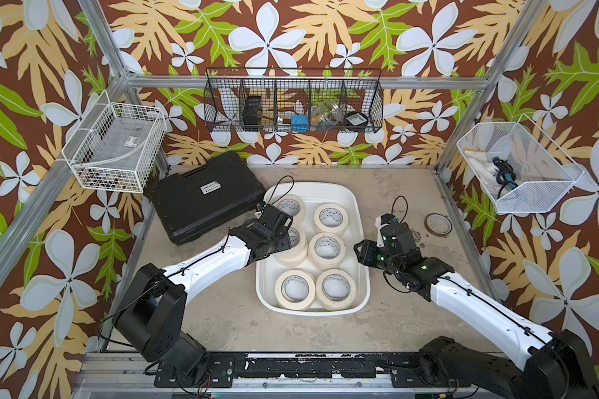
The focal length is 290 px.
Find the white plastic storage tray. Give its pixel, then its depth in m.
(324, 271), 0.868 m
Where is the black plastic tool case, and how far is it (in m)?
(199, 199), 1.051 m
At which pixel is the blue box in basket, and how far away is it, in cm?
(300, 122), 96.9 cm
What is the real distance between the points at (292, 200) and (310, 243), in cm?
18.8
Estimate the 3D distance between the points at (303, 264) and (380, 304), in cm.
26.2
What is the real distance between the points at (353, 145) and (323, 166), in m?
0.161
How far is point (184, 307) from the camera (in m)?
0.444
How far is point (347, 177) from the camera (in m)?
1.210
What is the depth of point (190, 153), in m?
1.237
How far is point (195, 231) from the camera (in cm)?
96.8
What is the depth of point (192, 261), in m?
0.510
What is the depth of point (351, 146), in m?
1.200
